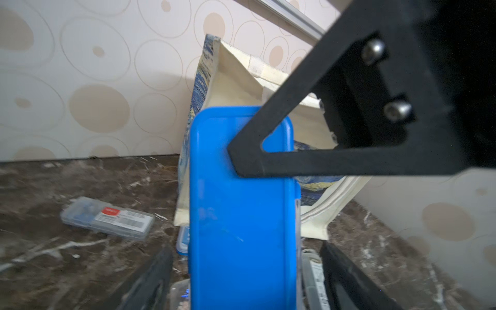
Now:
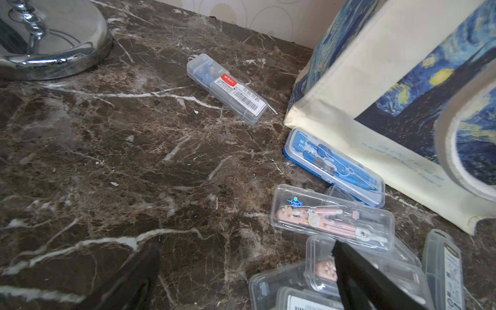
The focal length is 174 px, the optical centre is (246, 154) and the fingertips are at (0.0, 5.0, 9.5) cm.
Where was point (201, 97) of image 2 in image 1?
[81, 238]
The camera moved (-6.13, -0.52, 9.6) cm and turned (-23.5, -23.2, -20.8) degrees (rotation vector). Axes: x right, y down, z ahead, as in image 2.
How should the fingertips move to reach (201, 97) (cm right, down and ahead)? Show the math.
Match in image 1: (81, 238)
Lens distortion: small, but non-square pixels can throw off triangulation
Estimated depth ≈ 24.9 cm
Right of the camera ≈ -6.4 cm
Down from the camera ≈ -7.7 cm
Offset = (right, down, depth) - fingertips = (-6.4, -7.7, 24.9) - (0.0, 5.0, 9.5) = (-6.4, -12.7, 15.4) cm
Between the fingers? no
